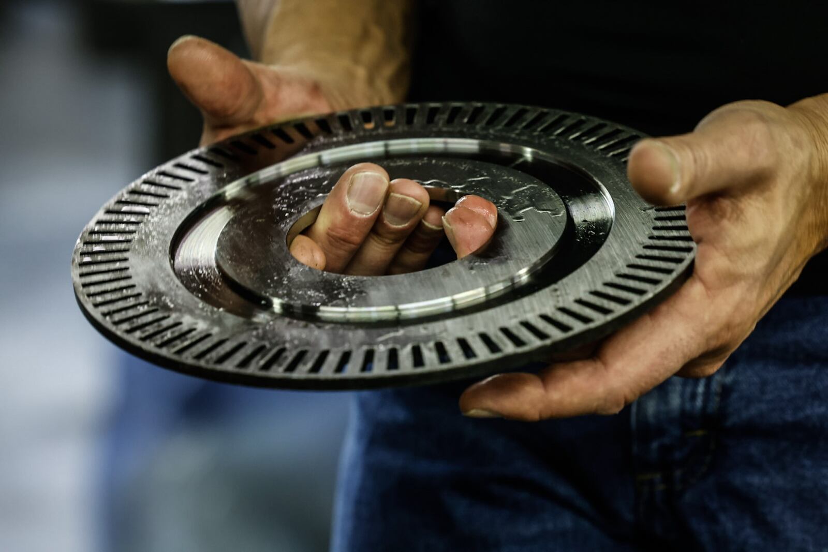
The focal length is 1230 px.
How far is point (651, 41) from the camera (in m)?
0.58
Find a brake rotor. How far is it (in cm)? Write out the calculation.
Position in the image: (395, 328)
Edges: (77, 278), (683, 223)
Size in the image = √((683 − 77)² + (278 − 223)²) = 608 px
Physical size ≈ 23.5 cm
Depth = focal length × physical size ÷ size in the image = 1230 × 23.5 ÷ 608 = 47.5 cm
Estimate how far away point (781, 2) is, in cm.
53.9
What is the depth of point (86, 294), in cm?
45.7
